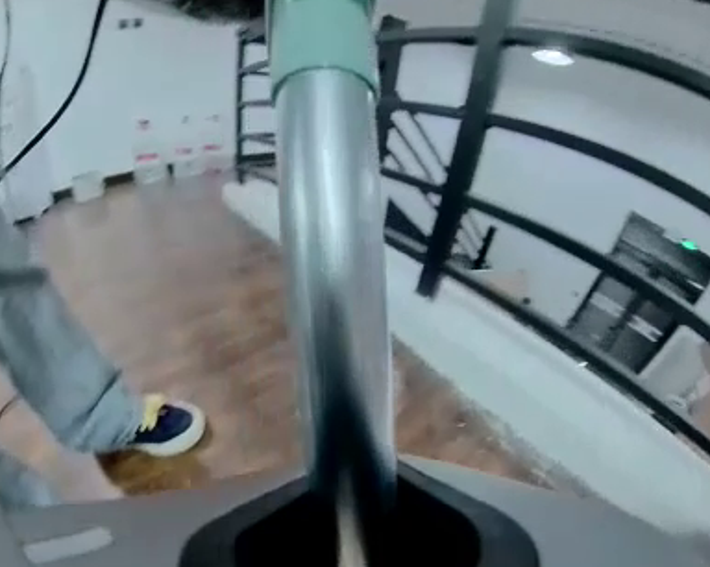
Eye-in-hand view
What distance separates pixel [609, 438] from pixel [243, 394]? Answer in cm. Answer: approx. 81.8 cm
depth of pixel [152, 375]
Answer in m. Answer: approx. 0.568 m
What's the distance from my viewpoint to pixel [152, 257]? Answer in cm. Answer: approx. 108.5 cm
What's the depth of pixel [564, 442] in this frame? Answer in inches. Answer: approx. 18.0 in
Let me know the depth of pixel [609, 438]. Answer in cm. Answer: approx. 41.2 cm
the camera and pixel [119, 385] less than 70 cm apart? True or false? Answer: true
